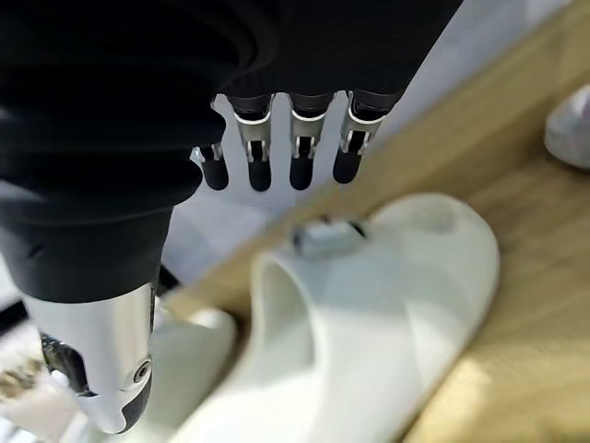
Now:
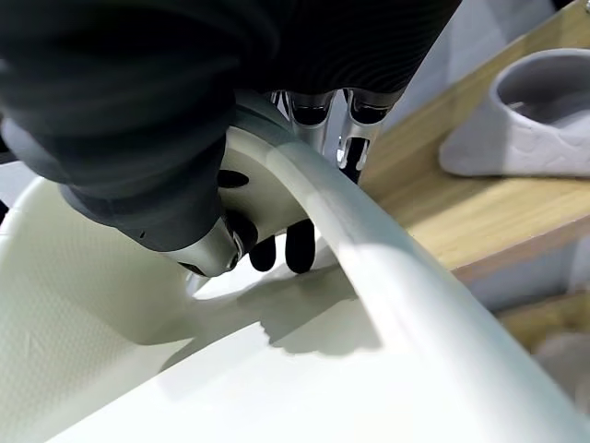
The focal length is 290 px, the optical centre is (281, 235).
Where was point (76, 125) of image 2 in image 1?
on the gripper
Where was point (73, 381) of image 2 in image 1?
out of view
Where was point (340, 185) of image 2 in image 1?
moved
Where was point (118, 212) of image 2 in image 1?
on the gripper
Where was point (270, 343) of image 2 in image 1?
out of view
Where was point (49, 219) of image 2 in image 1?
out of view
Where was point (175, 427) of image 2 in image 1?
out of view
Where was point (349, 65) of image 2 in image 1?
on the gripper
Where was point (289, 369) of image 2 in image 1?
out of view
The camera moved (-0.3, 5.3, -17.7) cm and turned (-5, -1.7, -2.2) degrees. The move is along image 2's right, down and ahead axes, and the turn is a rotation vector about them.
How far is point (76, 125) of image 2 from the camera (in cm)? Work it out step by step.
Same point in image 1: it moves with the camera, so can't triangulate
Depth ≈ 4.7 cm
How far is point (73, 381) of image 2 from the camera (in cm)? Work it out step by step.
Same point in image 1: out of view, so can't triangulate
Depth ≈ 12.2 cm
